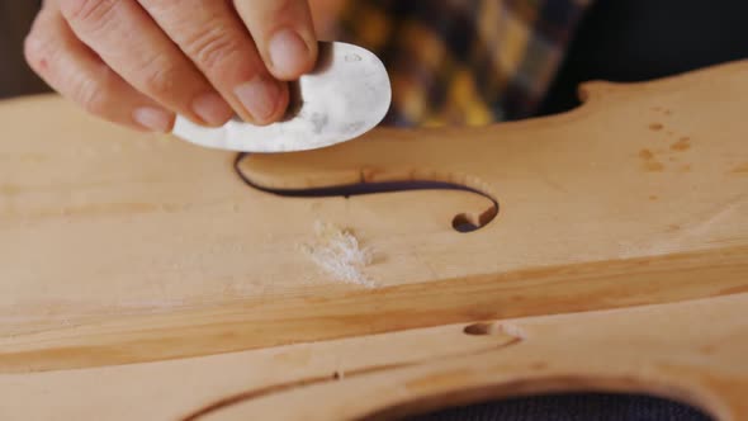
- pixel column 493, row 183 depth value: 14 inches
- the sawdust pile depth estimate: 13 inches
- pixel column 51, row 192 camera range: 15 inches
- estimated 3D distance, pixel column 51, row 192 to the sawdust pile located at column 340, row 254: 4 inches
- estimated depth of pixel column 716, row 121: 14 inches
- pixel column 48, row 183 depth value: 15 inches
